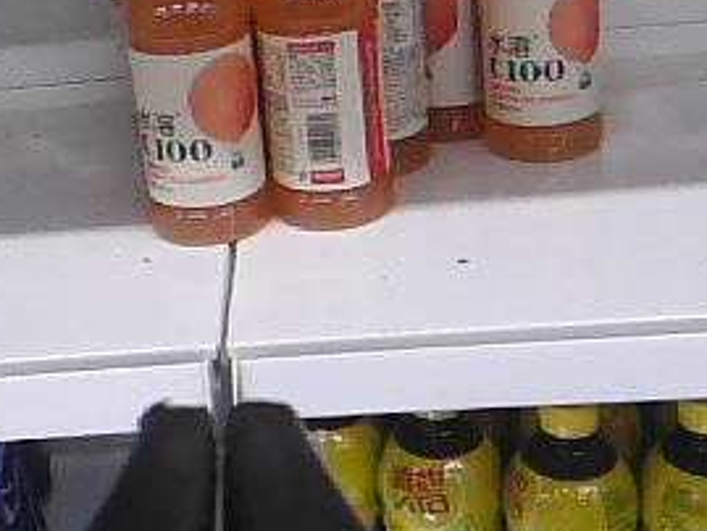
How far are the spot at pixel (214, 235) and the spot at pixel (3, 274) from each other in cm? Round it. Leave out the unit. 11
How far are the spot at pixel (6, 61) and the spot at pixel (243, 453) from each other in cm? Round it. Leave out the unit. 80
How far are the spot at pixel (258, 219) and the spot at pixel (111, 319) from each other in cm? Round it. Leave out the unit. 11
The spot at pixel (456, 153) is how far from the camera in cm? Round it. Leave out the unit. 74
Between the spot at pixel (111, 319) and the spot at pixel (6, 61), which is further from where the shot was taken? spot at pixel (6, 61)
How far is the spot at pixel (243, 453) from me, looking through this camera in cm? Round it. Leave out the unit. 11
